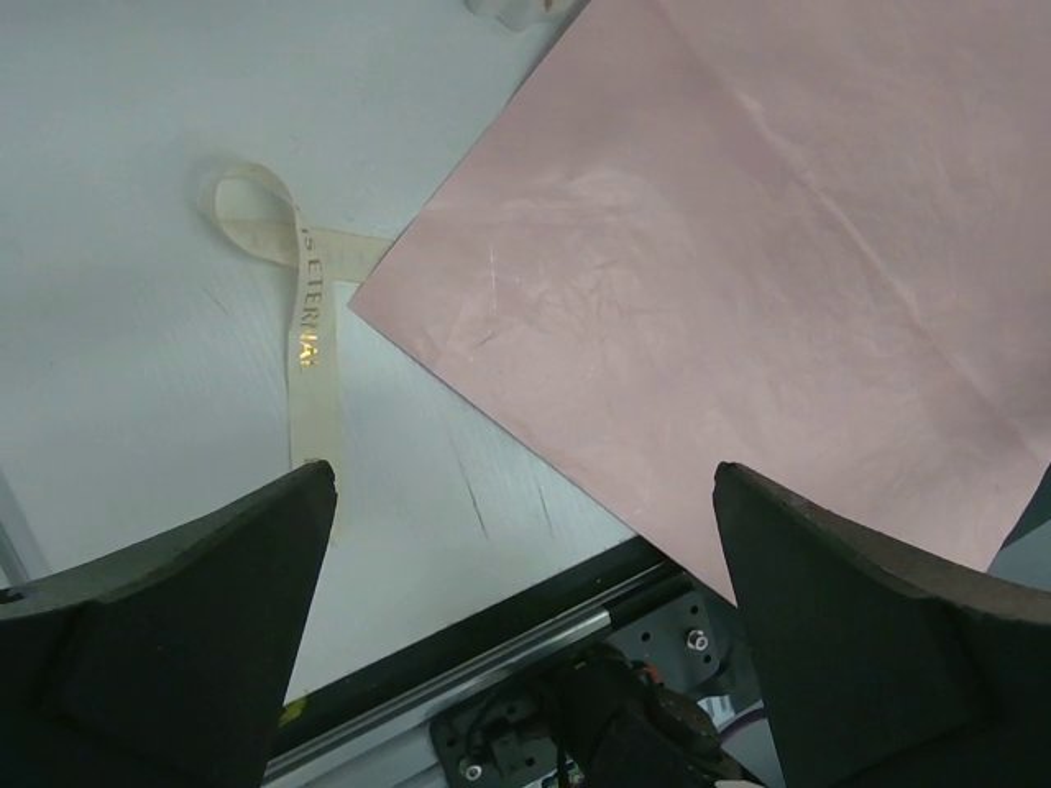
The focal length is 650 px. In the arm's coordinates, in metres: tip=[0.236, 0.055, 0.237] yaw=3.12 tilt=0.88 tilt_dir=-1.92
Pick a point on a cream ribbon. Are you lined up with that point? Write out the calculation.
Cream ribbon: pixel (307, 314)
Going straight down, the gripper lands at: (383, 410)
Gap right in the image: about -0.039 m
Gap up in the image: about 0.051 m
Image right, in the arm's axes = (cos(yaw), sin(yaw)) = (cos(3.12), sin(3.12)) = (-1.000, 0.022)
Image up, in the arm's axes = (-sin(yaw), cos(yaw)) = (-0.022, -1.000)
Move = gap right * image right + gap up * image up = -0.039 * (-1.000, 0.022) + 0.051 * (-0.022, -1.000) = (0.038, -0.052) m
Goal = tip + move = (0.236, 0.055) + (0.038, -0.052) = (0.274, 0.003) m
Distance to move = sqrt(0.038^2 + (-0.052)^2) = 0.064 m
Lined up (within 0.02 m)? 0.064 >= 0.02, so no
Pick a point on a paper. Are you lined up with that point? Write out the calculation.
Paper: pixel (772, 247)
Going straight down, the gripper lands at: (383, 410)
Gap right in the image: about 0.260 m
Gap up in the image: about 0.104 m
Image right, in the arm's axes = (cos(yaw), sin(yaw)) = (cos(3.12), sin(3.12)) = (-1.000, 0.022)
Image up, in the arm's axes = (-sin(yaw), cos(yaw)) = (-0.022, -1.000)
Move = gap right * image right + gap up * image up = 0.260 * (-1.000, 0.022) + 0.104 * (-0.022, -1.000) = (-0.262, -0.098) m
Goal = tip + move = (0.236, 0.055) + (-0.262, -0.098) = (-0.026, -0.043) m
Distance to move = sqrt((-0.262)^2 + (-0.098)^2) = 0.280 m
Lined up (within 0.02 m)? 0.280 >= 0.02, so no
